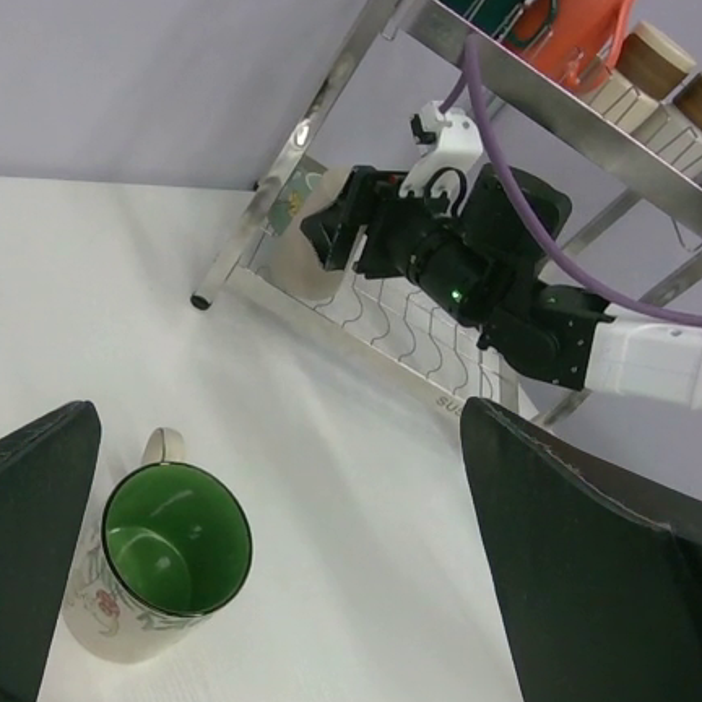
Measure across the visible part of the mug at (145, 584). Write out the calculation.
Actual size: about 13.9 cm
Edge pixels: (97, 654), (217, 482)
Apparent size = sqrt((217 - 97)^2 + (654 - 482)^2) = 210 px
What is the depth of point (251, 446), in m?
0.61
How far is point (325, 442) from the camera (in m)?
0.66
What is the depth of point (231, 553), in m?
0.43
